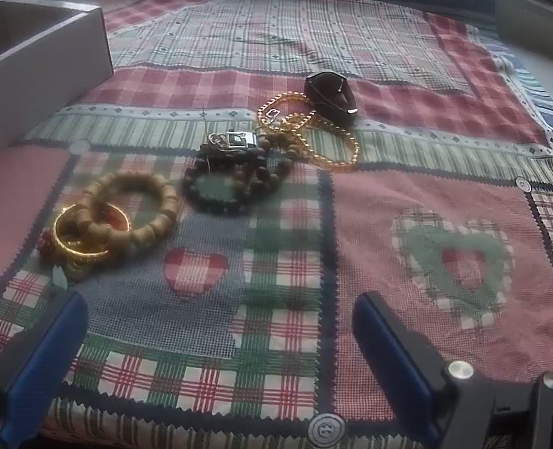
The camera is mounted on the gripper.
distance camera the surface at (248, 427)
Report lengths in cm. Approximately 19.6 cm.
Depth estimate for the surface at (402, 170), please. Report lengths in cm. Its depth is about 34.6 cm.
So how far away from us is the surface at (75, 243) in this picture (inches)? The camera is 9.8 in from the surface at (75, 243).
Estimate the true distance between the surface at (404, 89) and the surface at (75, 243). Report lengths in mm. Just about 424 mm.
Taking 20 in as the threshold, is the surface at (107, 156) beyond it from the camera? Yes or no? no
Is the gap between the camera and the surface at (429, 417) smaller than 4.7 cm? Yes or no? no
